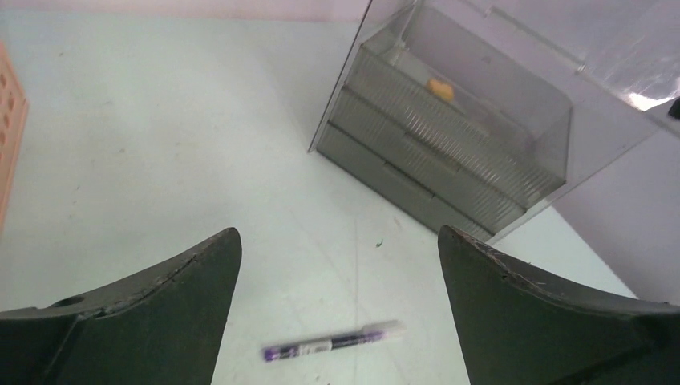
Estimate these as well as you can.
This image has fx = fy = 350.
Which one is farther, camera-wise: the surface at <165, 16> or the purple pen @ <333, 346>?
The surface at <165, 16>.
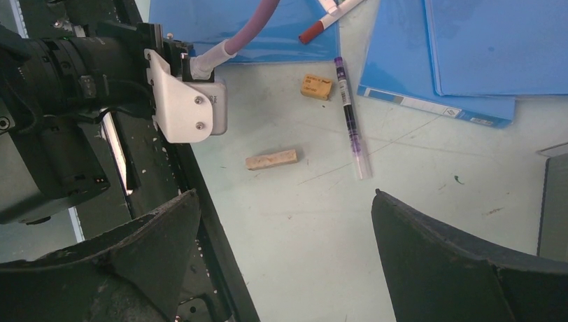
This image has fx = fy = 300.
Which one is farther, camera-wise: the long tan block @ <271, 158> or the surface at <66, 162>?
The long tan block @ <271, 158>.
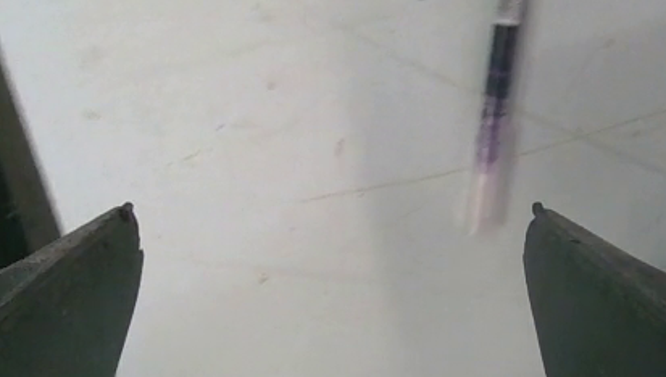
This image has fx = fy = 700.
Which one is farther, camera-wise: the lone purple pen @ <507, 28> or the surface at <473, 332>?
The surface at <473, 332>.
